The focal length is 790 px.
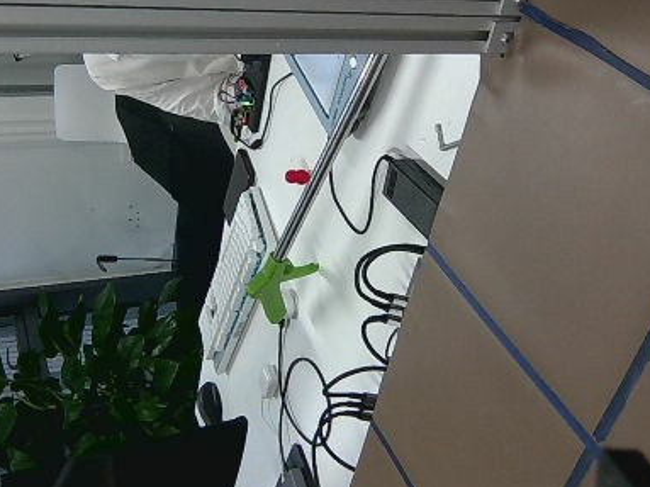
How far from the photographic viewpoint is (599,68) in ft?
1.738

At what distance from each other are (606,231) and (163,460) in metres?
0.702

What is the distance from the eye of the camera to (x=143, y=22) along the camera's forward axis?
1.545 ft

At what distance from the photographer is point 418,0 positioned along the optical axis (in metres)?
0.542

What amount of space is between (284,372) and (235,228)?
0.268m

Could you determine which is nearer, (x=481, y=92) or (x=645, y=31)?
(x=645, y=31)

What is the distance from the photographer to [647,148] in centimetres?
50.5

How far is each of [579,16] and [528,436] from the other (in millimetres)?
326

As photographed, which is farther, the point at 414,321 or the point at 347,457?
the point at 347,457

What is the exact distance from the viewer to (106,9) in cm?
45.6

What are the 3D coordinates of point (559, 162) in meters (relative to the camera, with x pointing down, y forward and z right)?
(-0.059, 0.576, 0.169)

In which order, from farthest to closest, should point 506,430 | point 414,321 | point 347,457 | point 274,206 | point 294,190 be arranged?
point 274,206, point 294,190, point 347,457, point 414,321, point 506,430

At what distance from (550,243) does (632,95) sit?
5.15 inches

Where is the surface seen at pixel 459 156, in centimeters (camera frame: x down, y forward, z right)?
(-7.5, 68.1, 11.5)

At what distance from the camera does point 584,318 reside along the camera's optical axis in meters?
0.572

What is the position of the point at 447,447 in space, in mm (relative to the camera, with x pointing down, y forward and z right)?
(187, 751, 112)

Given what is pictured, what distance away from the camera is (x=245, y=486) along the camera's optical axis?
5.028ft

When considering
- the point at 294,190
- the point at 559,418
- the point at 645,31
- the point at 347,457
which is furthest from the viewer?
the point at 294,190

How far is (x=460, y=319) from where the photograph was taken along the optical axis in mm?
708

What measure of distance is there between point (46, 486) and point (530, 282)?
658mm

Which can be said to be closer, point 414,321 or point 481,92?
point 481,92

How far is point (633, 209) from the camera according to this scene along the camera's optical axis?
0.521m

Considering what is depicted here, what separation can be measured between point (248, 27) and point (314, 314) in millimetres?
714
